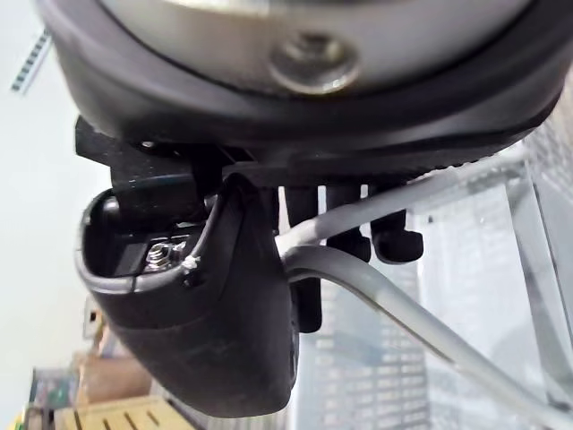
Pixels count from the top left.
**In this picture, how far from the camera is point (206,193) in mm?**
Point (206,193) sits about 62 mm away.

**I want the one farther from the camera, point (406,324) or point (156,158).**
Point (406,324) is deeper.

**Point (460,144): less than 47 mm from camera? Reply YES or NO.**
NO

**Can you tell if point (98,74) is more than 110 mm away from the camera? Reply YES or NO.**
NO

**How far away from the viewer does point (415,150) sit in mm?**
It's 64 mm away.

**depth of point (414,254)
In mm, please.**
I'd say 140 mm.

